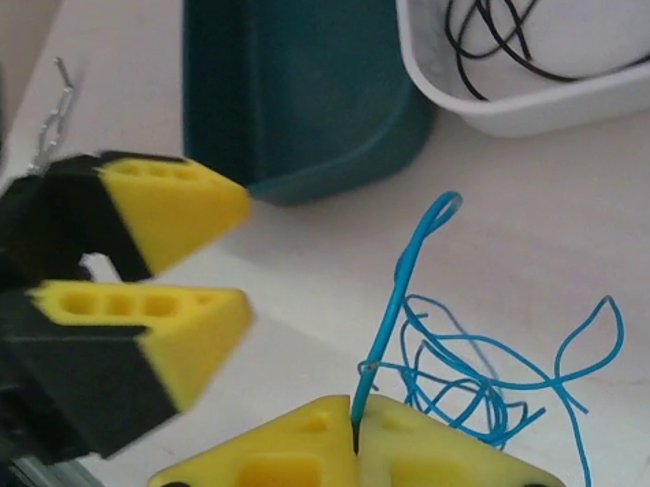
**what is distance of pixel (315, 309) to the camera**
35.5 cm

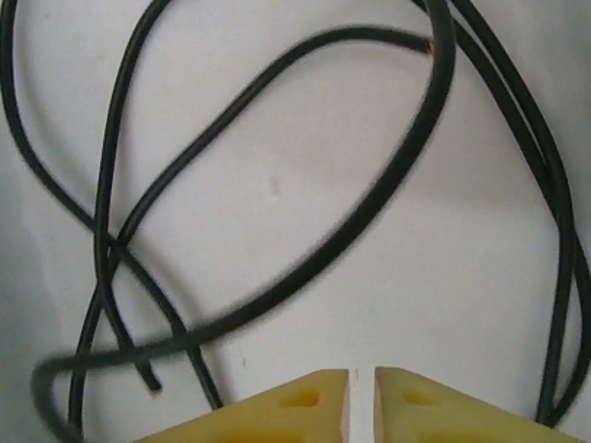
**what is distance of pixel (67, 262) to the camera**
15.2 cm

